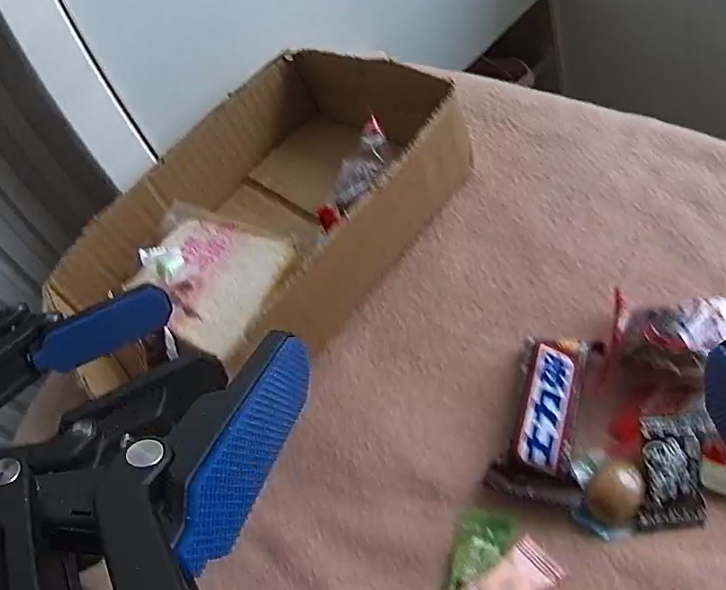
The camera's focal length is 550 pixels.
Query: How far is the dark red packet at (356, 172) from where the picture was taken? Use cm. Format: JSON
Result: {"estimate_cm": 28.8}
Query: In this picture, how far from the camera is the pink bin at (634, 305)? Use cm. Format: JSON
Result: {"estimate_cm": null}
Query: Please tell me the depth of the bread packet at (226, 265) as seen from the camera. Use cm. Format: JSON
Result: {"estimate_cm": 30.1}
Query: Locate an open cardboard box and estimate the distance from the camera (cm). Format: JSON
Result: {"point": [392, 243], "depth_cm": 30.0}
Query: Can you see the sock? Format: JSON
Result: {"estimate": false}
